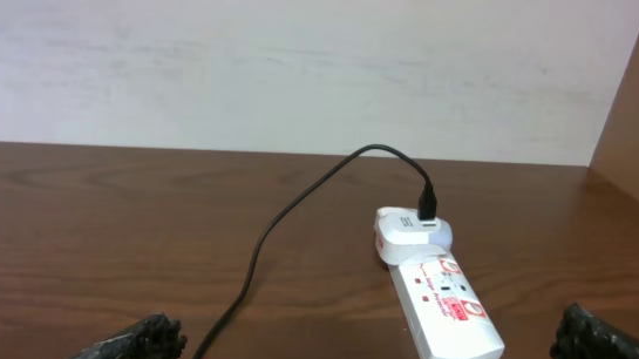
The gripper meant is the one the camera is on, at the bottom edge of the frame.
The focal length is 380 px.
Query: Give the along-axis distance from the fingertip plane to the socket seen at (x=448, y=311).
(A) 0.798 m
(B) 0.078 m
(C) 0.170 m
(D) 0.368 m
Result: C
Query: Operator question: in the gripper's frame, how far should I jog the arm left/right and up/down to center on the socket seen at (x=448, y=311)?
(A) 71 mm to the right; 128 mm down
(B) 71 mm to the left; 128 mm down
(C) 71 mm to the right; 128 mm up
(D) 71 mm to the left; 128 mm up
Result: A
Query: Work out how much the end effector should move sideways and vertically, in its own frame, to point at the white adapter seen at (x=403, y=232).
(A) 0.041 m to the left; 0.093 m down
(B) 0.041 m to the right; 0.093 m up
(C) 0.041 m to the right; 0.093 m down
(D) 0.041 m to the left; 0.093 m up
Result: C
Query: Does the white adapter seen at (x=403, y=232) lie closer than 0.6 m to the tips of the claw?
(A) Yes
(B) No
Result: A
